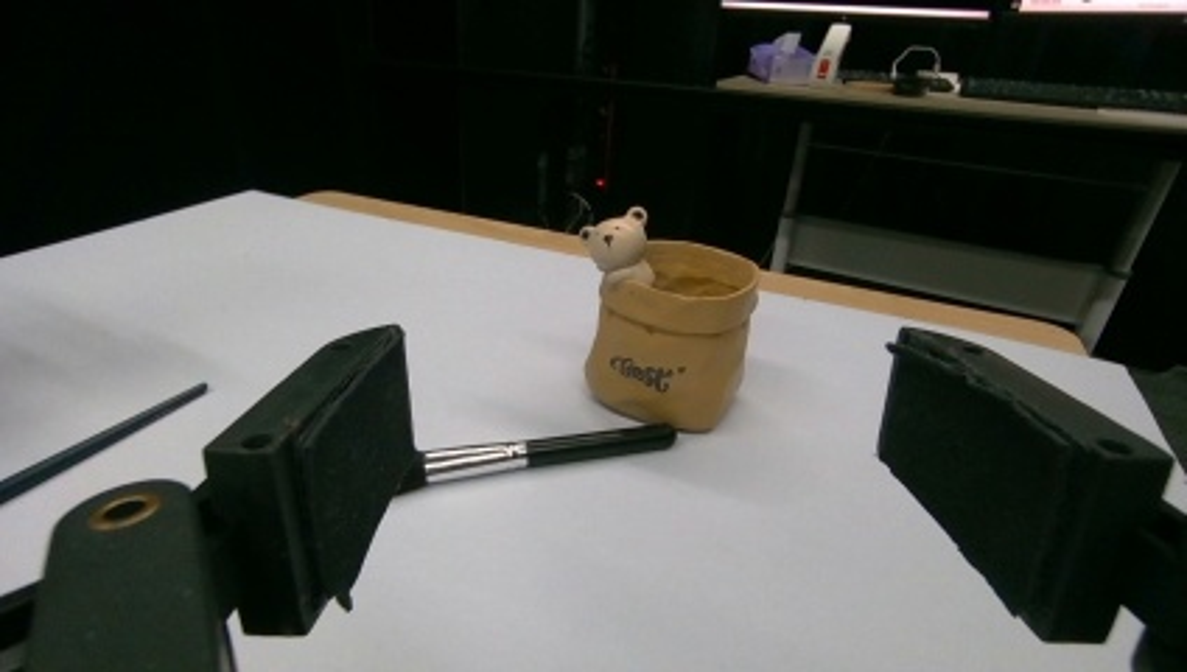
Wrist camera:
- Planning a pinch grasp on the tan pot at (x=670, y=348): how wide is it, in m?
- Around 0.073 metres
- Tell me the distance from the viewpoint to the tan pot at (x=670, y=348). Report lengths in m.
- Around 0.286 metres
